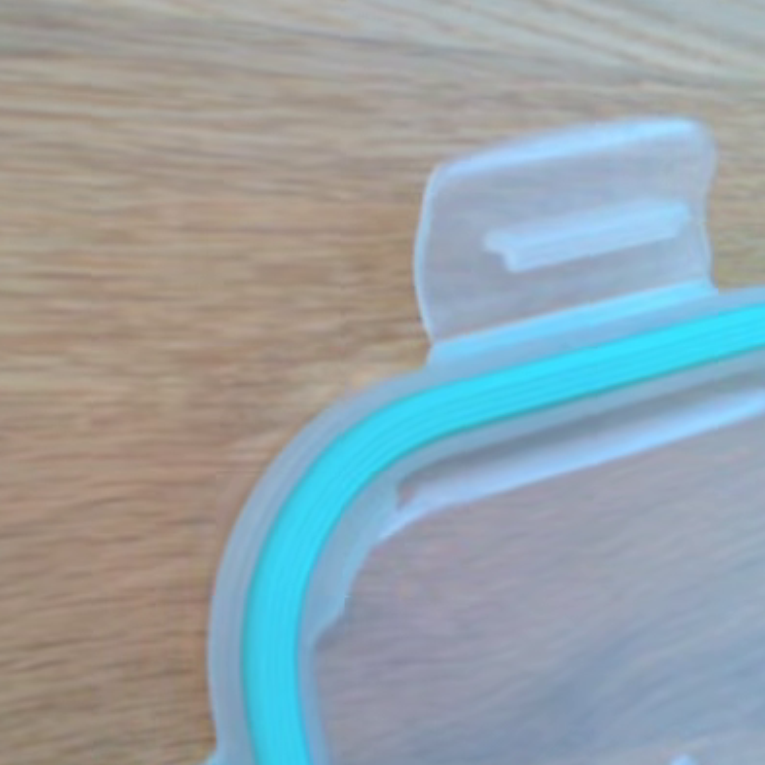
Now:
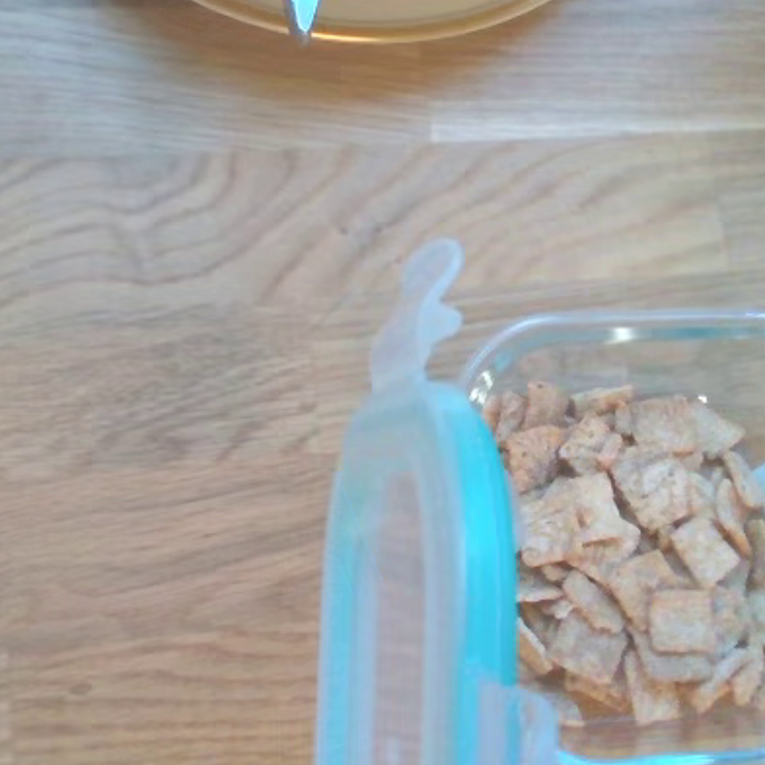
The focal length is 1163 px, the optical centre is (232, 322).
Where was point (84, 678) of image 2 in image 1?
out of view
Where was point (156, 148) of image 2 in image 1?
out of view
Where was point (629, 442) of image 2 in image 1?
out of view
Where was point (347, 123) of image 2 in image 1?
out of view
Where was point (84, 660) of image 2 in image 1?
out of view
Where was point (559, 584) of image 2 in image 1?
out of view
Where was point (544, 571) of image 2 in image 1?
out of view
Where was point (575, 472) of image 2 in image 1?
out of view
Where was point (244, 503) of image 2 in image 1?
out of view
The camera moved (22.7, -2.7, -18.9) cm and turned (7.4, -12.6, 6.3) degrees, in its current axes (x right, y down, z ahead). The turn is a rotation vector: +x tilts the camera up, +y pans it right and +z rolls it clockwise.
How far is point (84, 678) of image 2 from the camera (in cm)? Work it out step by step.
In image 1: out of view, so can't triangulate
Depth: about 34.7 cm
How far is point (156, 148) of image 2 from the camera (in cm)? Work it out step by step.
In image 1: out of view, so can't triangulate
Depth: about 38.2 cm
